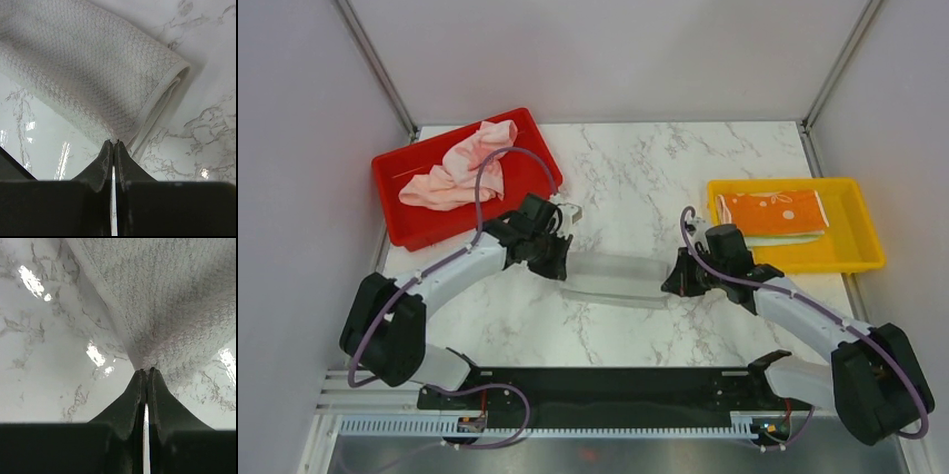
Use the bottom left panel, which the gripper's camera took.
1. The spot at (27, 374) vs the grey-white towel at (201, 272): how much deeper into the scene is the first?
About 3.9 centimeters
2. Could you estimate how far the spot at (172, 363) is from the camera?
About 14.9 centimeters
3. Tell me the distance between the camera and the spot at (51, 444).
About 3.4 centimeters
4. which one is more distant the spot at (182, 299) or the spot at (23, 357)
The spot at (23, 357)
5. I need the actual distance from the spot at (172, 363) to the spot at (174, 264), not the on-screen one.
About 6.5 centimeters
